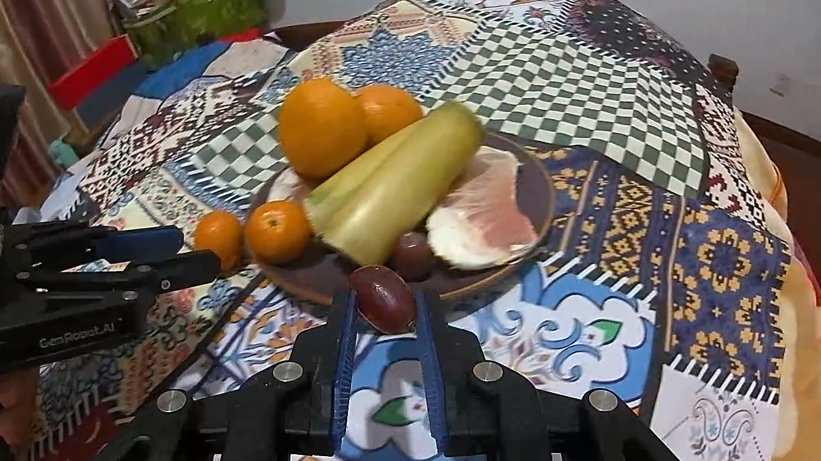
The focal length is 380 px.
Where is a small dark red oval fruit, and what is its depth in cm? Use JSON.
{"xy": [384, 298], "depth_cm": 12.2}
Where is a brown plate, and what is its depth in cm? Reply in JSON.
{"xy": [312, 279], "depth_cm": 19.6}
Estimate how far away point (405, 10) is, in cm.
42.9
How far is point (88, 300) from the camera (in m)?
0.109
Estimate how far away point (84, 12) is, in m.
1.146
